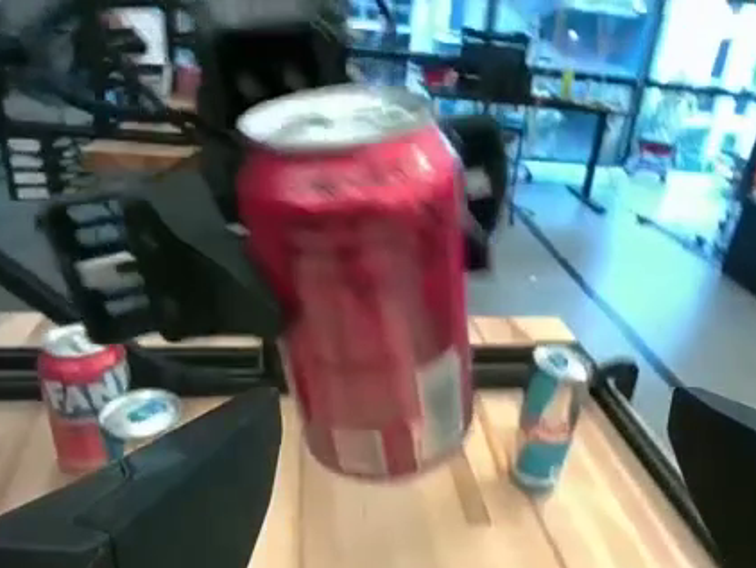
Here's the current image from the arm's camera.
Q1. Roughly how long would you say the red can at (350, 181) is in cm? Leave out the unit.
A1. 12.1

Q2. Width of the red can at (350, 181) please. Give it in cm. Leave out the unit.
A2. 5.3

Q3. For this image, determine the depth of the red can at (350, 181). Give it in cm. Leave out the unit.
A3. 14.5

